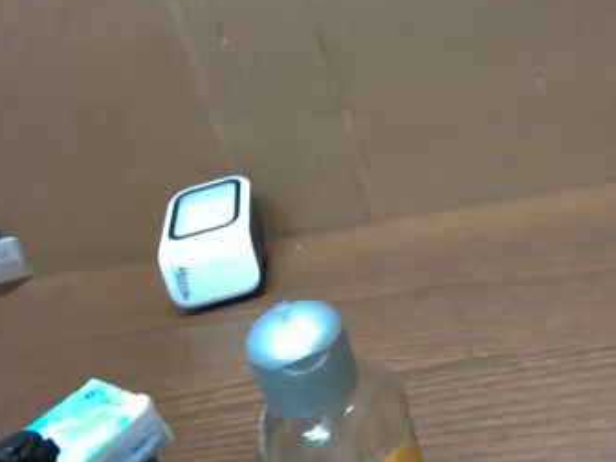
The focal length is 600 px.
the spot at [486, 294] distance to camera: 453 millimetres
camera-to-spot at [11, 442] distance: 90 millimetres
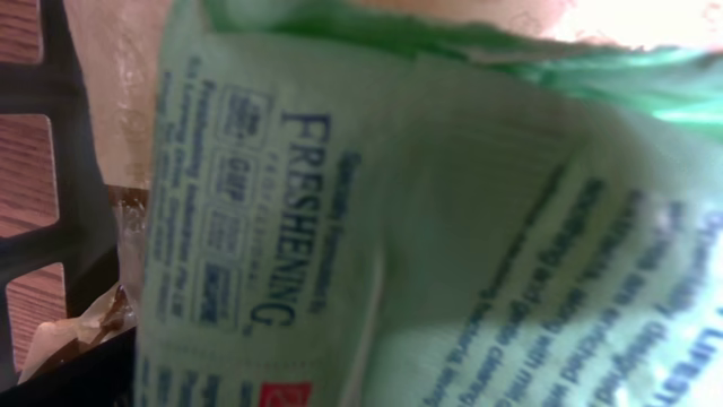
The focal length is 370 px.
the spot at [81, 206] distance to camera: 91 millimetres
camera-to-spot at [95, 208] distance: 92 millimetres
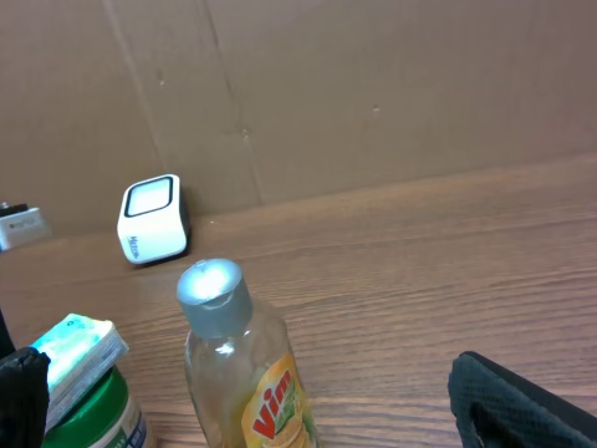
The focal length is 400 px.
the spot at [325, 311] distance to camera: 393 millimetres
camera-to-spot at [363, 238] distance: 493 millimetres
